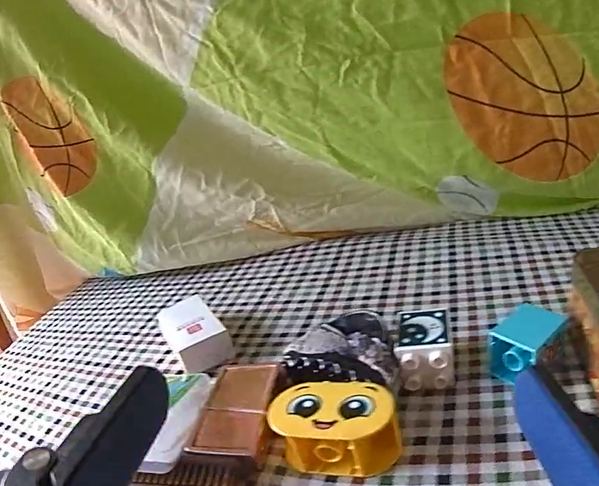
Is the spot at pixel (82,431) less than 34 millimeters out from the lens?
A) No B) Yes
=> A
Is the spot at pixel (405,116) less than 200 millimeters out from the lens?
A) No B) Yes
=> A
Is the spot at pixel (591,127) less than 140 millimeters out from the lens?
A) Yes B) No
=> B
Is the spot at pixel (311,101) less than 750 millimeters out from the lens?
A) Yes B) No
=> A
Is the spot at pixel (568,177) less than 630 millimeters out from the lens?
A) Yes B) No
=> A
Is the spot at pixel (472,15) less than 430 millimeters out from the lens?
A) No B) Yes
=> B
